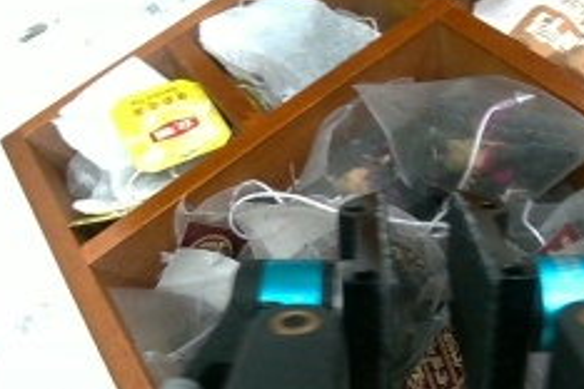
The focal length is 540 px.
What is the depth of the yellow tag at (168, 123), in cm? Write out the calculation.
Real span: about 2.7 cm
Edges: (125, 142), (212, 105)
Span in pixels = sqrt((212 - 125)^2 + (142 - 105)^2) = 95 px
Distance = focal length * real span / span in pixels = 540 * 2.7 / 95 = 15.3 cm
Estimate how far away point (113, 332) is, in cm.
12.7
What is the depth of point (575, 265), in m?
0.085
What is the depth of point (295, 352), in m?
0.070
